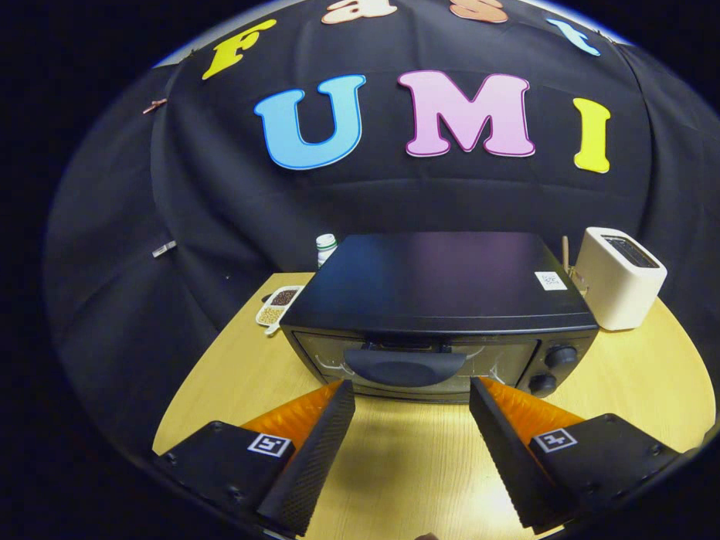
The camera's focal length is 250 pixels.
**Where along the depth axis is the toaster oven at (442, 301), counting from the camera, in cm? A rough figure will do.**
approx. 23 cm

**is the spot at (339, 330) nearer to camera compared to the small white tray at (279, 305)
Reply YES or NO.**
YES

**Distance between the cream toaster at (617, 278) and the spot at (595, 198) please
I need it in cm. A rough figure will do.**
approx. 54 cm

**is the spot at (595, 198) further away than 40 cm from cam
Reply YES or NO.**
YES

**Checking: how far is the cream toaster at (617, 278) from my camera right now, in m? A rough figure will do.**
approx. 0.27 m

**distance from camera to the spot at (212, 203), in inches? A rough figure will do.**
approx. 31 in

